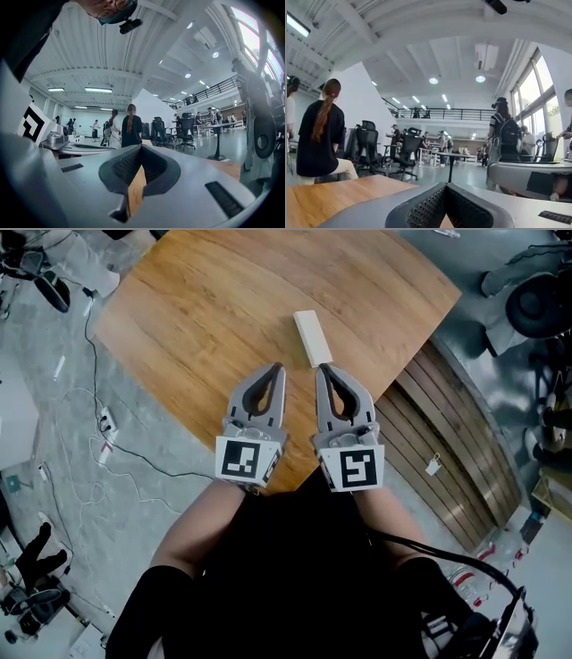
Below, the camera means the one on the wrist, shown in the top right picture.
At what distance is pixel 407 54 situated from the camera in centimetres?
571.5

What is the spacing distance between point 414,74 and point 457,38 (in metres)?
3.840

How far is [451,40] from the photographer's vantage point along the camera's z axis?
4.425 m

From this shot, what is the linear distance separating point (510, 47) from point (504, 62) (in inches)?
38.11

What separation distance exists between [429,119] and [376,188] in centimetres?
601.7

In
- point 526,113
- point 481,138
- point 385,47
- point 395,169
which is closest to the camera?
point 385,47

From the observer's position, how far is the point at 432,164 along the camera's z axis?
4.418 meters

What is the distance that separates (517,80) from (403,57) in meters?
6.282

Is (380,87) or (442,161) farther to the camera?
(380,87)

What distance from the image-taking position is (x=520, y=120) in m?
3.724

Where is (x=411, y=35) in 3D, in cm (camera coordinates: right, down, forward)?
(-30.0, -120.4, 148.3)

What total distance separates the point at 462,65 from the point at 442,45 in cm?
154.6

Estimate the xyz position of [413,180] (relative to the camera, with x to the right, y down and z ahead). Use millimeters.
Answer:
(-404, 1492, 2107)

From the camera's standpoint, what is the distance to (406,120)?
6869mm

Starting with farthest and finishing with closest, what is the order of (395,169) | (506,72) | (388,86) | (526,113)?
(388,86) > (506,72) > (526,113) > (395,169)

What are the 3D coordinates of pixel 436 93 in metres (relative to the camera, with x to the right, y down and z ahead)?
(0.475, -1.482, 7.440)

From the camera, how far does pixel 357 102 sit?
3.442 m

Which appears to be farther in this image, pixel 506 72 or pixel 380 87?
pixel 380 87

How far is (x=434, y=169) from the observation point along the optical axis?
3.641m

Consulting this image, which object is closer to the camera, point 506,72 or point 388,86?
point 506,72

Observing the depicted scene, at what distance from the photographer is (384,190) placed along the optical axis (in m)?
0.556

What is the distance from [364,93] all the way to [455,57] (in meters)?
4.685

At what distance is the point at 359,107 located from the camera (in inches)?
139.45
